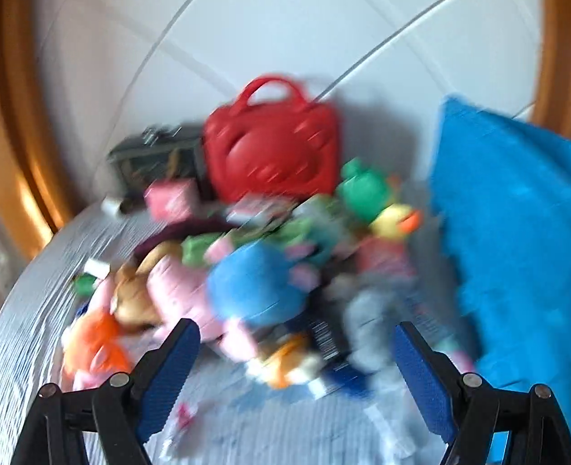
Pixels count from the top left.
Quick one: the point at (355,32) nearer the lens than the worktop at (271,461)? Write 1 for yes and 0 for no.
0
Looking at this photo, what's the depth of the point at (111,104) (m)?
Close to 0.605 metres.
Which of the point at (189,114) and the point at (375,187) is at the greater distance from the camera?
The point at (189,114) is more distant.
